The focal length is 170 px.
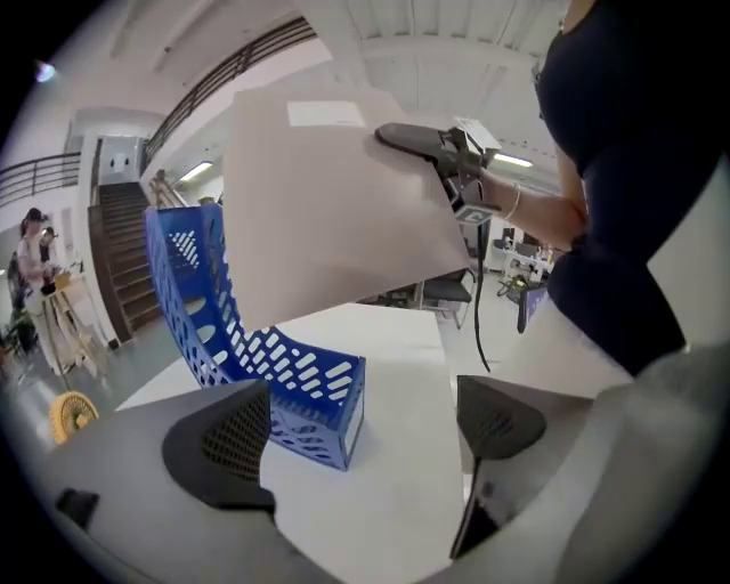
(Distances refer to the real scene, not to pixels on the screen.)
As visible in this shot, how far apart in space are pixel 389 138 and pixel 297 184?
0.115 meters

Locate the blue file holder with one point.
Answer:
(246, 341)

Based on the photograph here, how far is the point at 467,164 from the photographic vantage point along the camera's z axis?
6.60 inches

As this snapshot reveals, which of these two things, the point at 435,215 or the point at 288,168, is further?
the point at 435,215

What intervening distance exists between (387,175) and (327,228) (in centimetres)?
8.7

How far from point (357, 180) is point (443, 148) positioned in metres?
0.117

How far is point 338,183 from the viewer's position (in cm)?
15.0

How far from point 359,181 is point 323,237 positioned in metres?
0.069

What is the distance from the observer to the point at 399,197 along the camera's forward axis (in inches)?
6.53

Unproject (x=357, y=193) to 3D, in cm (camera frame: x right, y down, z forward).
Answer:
(-0.9, -9.9, 15.5)

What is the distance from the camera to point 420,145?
0.515 ft

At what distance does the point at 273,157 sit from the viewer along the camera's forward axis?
0.448ft

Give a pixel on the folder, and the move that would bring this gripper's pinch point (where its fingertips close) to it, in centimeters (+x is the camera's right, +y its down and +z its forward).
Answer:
(337, 205), offset (-3.7, -13.7, 4.3)

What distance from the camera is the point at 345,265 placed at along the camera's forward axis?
15.8 centimetres

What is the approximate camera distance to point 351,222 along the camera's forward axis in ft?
0.517

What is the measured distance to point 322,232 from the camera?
15.3cm

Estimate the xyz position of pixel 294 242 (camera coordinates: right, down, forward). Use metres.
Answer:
(-0.067, -0.047, 0.148)
